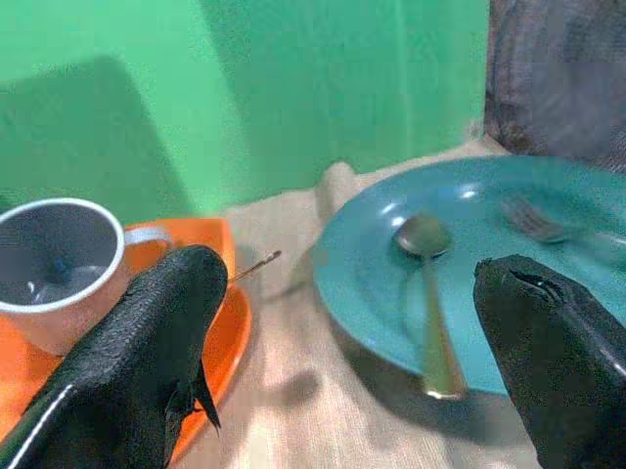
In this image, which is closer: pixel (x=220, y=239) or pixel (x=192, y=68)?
pixel (x=220, y=239)
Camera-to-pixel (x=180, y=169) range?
39.4 centimetres
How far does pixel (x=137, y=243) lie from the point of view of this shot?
26.1 centimetres
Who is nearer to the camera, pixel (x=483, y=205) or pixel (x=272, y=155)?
pixel (x=483, y=205)
